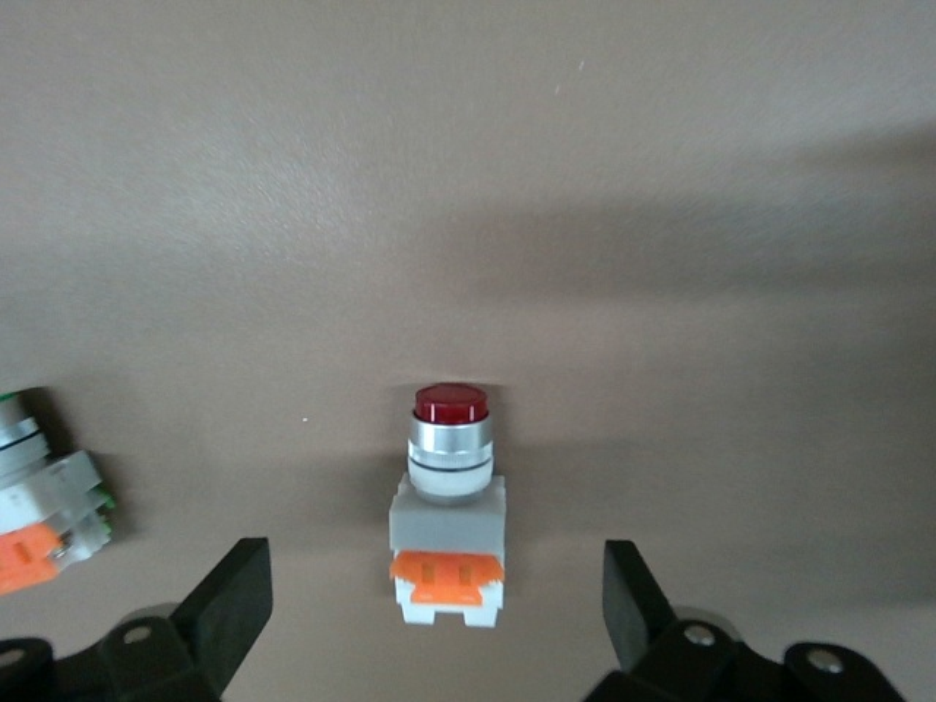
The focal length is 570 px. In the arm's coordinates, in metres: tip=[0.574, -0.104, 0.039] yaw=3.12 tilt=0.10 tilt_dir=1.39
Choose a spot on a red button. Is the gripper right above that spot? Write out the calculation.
Red button: pixel (449, 505)
Going straight down, the gripper lands at: (441, 541)
Gap right in the picture ≈ 0.003 m
Gap up in the picture ≈ 0.011 m
Picture right, in the arm's axes = (cos(yaw), sin(yaw)) = (cos(3.12), sin(3.12)) = (-1.000, 0.022)
Picture up, in the arm's axes = (-sin(yaw), cos(yaw)) = (-0.022, -1.000)
Move = gap right × picture right + gap up × picture up = 0.003 × (-1.000, 0.022) + 0.011 × (-0.022, -1.000) = (-0.003, -0.011) m
Target = tip + move = (0.574, -0.104) + (-0.003, -0.011) = (0.571, -0.115) m
Distance to move = √((-0.003)² + (-0.011)²) = 0.011 m
Lined up (within 0.02 m)? 0.011 < 0.02, so yes
